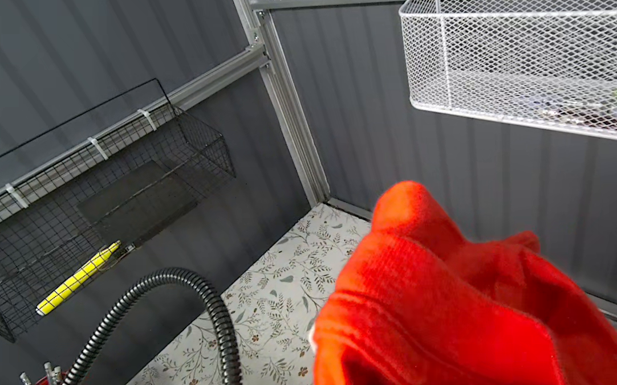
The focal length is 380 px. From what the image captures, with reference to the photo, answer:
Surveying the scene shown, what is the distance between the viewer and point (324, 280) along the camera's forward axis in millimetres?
782

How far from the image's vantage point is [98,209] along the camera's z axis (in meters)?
0.682

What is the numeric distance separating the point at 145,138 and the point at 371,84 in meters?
0.407

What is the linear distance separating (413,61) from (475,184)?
0.295 m

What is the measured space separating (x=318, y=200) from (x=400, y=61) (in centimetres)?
48.5

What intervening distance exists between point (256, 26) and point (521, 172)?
1.834ft

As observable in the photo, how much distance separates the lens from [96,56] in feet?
2.115

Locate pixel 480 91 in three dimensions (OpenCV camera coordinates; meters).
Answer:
(0.187, -0.103, 0.401)

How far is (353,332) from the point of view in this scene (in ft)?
0.271

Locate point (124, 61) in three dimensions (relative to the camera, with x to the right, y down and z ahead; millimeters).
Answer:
(-298, -201, 671)

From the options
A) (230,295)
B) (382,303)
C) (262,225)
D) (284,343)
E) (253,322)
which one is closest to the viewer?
(382,303)

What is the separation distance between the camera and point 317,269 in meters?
0.812

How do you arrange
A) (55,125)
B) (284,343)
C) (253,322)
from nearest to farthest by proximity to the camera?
(55,125) < (284,343) < (253,322)

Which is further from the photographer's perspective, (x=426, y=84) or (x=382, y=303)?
(x=426, y=84)

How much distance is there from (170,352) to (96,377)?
13.1 centimetres

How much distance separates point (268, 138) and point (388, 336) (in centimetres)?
83.1

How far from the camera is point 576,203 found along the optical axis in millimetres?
520

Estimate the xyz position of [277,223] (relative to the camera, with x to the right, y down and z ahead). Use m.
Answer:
(-0.072, 0.074, 0.973)

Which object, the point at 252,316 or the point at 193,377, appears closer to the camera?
the point at 193,377

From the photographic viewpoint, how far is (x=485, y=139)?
1.888ft

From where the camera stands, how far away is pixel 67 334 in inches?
27.92

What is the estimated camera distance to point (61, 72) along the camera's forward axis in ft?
2.038

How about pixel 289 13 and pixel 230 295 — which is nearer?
pixel 289 13
